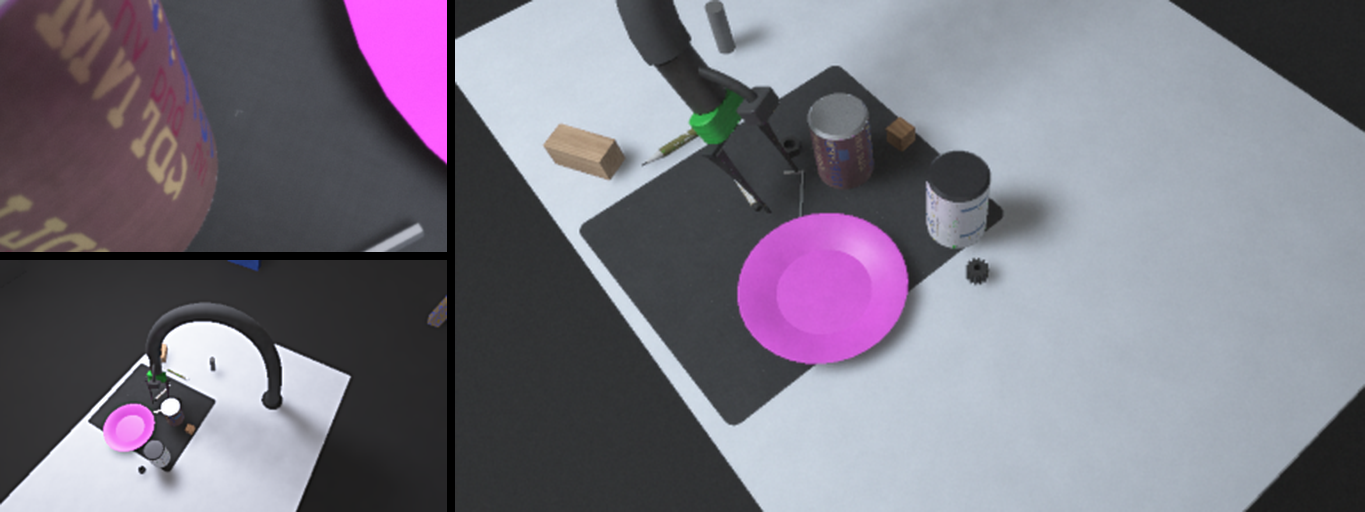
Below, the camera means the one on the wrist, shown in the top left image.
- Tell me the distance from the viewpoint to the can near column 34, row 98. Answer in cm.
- I'd say 7.1 centimeters.
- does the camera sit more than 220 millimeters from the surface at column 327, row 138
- No
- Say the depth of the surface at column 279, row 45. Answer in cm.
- About 17.9 centimeters.
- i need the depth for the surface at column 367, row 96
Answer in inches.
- Roughly 6.5 inches.
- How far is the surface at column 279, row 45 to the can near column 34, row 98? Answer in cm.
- Estimated: 11.8 centimeters.
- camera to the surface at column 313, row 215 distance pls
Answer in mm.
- 152 millimeters from the camera.
